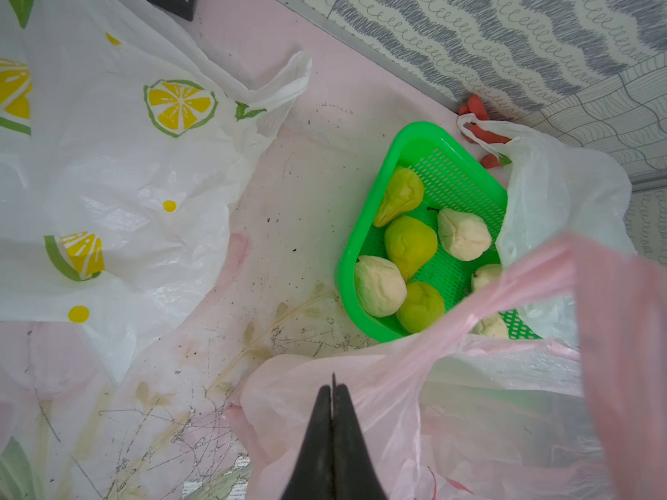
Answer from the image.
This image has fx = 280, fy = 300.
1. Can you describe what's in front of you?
I'm looking down at a worn, pinkish surface with several thin plastic bags on it, one of them printed with yellow citrus slices. Among them is a bright green basket holding yellow-green and pale cream fruit-like items. A patterned grey and white covering runs along the upper right, and my gripper points in from the bottom.
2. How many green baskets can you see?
Just one.
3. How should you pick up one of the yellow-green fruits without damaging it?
I should close my gripper gently around its widest part and lift it slowly so it doesn't bruise.
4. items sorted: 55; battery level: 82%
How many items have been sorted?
55 items have been sorted.
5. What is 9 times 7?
It's 63.
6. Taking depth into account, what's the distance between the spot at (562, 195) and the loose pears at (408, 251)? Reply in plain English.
0.27 m
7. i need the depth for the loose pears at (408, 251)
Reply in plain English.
It's roughly 0.37 m from the lens.
